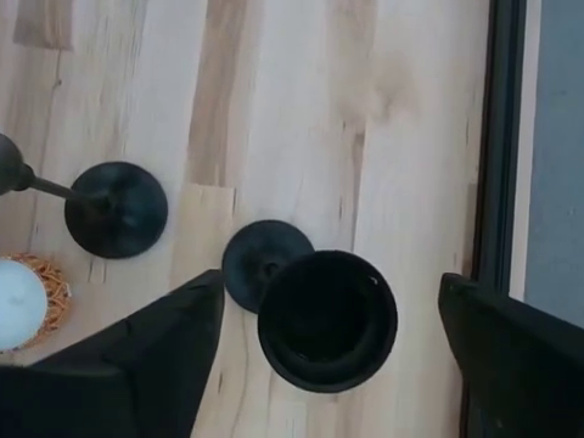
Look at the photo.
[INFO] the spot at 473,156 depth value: 30.7 cm.
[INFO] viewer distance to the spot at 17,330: 23.8 cm.
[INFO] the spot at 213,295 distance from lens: 9.4 cm.
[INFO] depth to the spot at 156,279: 27.9 cm.
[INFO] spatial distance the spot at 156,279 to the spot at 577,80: 155.5 cm.
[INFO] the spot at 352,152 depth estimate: 29.9 cm.
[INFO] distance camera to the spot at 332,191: 29.5 cm.
